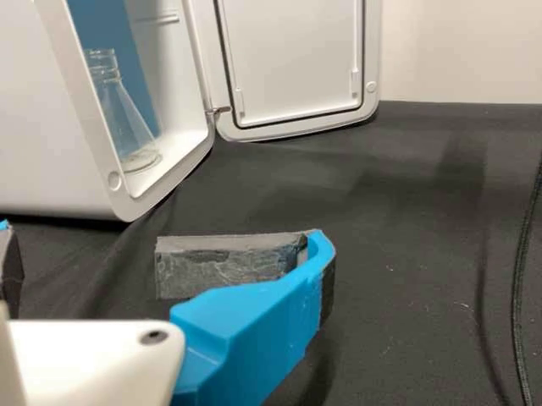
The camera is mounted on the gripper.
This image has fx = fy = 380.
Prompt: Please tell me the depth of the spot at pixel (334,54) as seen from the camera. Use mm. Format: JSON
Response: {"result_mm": 570}

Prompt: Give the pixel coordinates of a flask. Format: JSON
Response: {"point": [124, 118]}

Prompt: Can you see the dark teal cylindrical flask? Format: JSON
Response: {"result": false}

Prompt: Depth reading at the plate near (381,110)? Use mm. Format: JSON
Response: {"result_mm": null}

